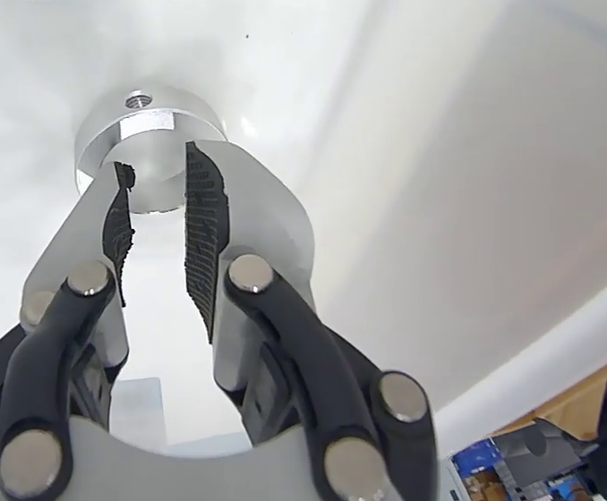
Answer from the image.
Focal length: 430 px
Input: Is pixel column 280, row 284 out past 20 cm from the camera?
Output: nope
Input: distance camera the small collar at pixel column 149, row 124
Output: about 11.7 cm
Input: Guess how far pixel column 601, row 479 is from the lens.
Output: about 324.7 cm
